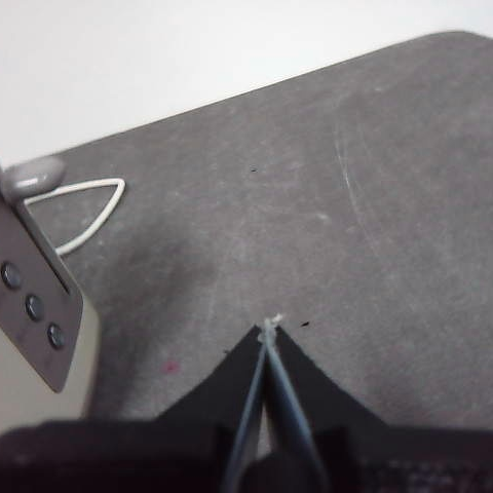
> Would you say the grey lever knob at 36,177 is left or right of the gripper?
left
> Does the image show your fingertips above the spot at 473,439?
yes
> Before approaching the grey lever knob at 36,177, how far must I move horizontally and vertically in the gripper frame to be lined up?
4.6 in left / 0.8 in up
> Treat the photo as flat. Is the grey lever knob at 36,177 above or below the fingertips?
above
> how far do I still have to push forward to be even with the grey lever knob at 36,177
4.3 in
